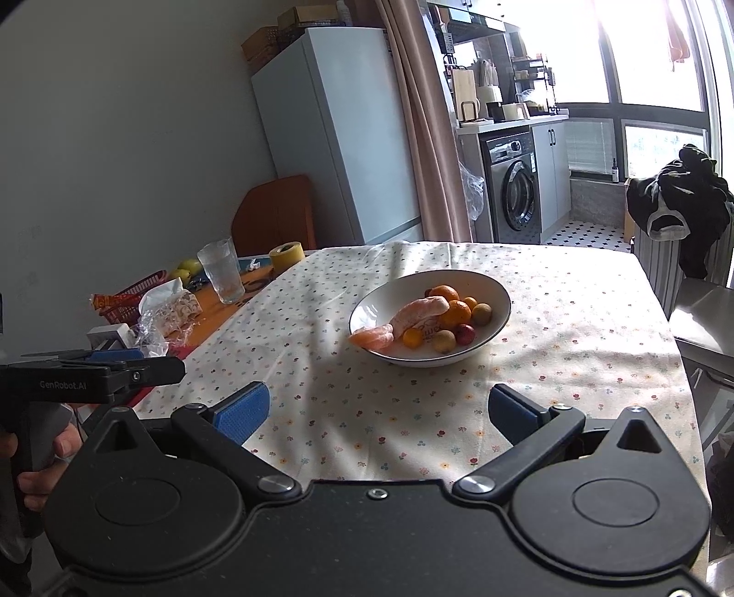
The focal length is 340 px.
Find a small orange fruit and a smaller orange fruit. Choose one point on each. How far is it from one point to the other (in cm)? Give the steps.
Small orange fruit: at (459, 313), depth ≈ 40.3 cm
Smaller orange fruit: at (414, 336), depth ≈ 40.9 cm
Gap across the image ≈ 6.1 cm
Depth gap = 40.9 - 40.3 = 0.6 cm
Straight-line distance = sqrt(gap across the image^2 + depth gap^2) = sqrt(6.1^2 + 0.6^2) = 6.1 cm
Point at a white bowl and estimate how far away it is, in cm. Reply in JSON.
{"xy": [378, 307], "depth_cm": 48.1}
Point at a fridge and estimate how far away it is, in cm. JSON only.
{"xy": [327, 96], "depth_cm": 101.9}
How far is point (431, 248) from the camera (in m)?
0.695
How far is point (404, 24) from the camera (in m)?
1.065
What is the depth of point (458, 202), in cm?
145.4
